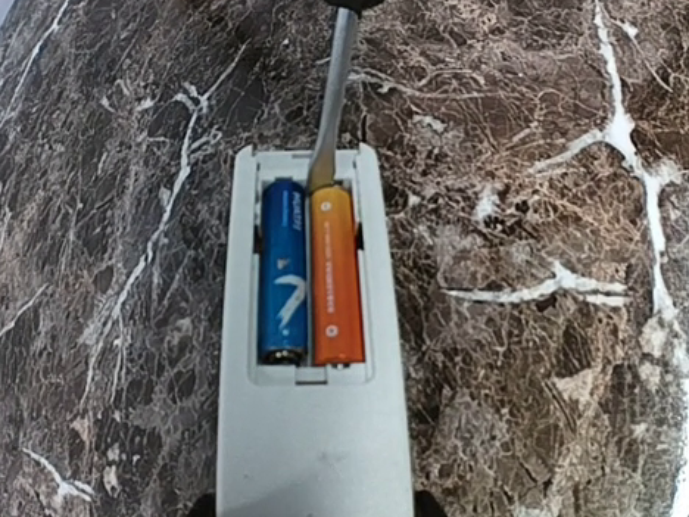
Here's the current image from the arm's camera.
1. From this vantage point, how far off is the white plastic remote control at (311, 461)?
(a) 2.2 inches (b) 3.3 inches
(b)
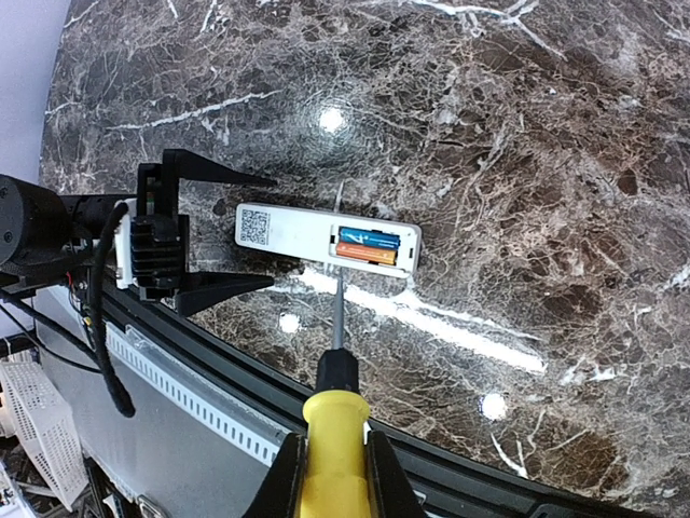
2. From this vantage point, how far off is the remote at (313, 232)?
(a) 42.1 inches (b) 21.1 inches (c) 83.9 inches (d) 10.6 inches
(d)
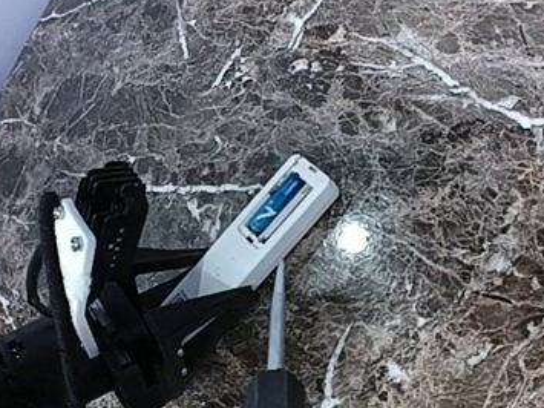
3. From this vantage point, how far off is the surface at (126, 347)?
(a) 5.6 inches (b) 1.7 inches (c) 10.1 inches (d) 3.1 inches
(c)
